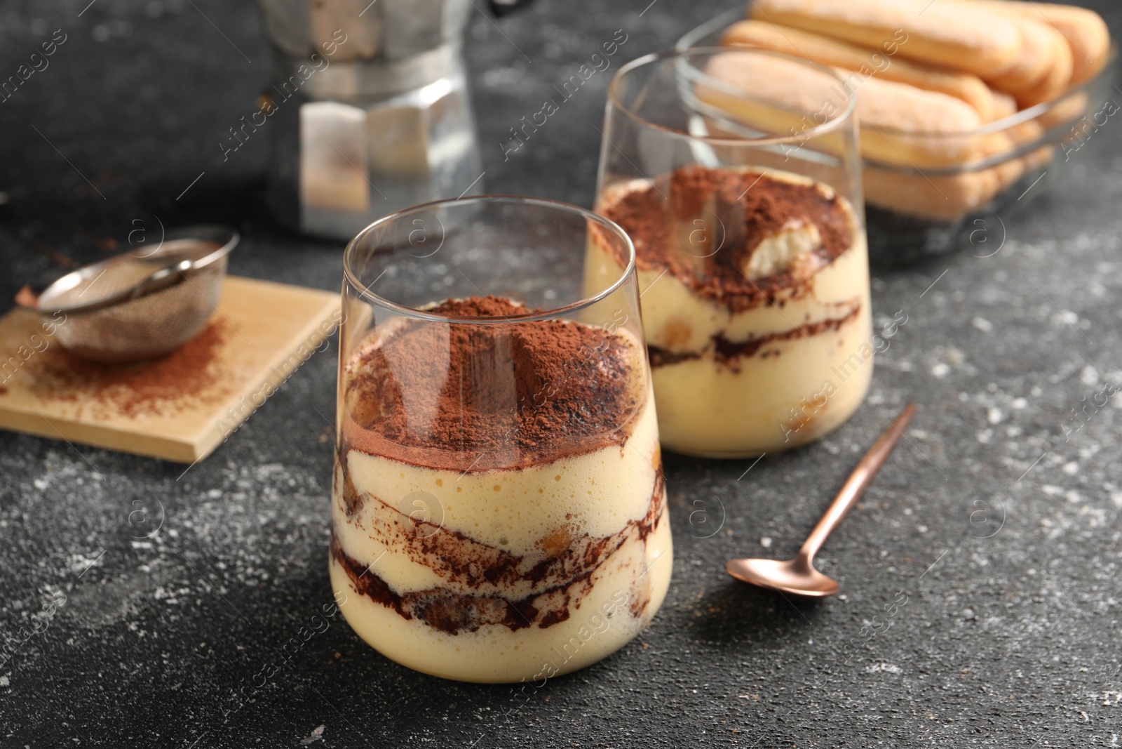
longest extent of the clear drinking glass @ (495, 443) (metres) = 0.11
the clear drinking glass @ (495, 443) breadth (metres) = 0.07
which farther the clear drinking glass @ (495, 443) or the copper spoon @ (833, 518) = copper spoon
